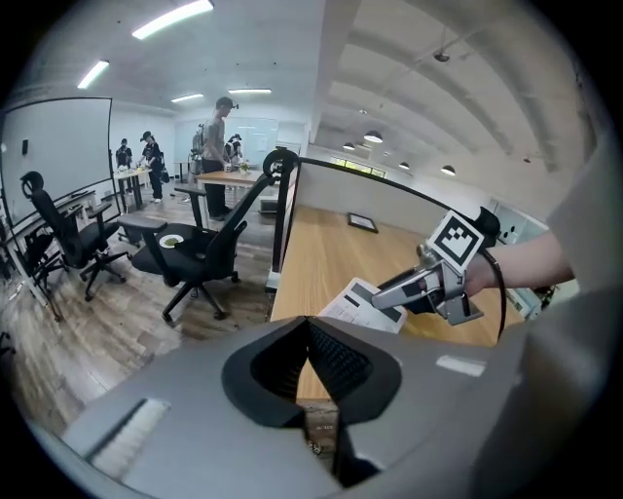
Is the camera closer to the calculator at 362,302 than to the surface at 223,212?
yes
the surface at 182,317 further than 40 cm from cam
yes
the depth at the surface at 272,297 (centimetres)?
I'd estimate 121.9 cm.
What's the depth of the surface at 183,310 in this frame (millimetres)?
About 875 mm.
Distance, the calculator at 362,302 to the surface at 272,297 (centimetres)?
Close to 112.7 cm.
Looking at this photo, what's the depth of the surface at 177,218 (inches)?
Approximately 79.5 in.
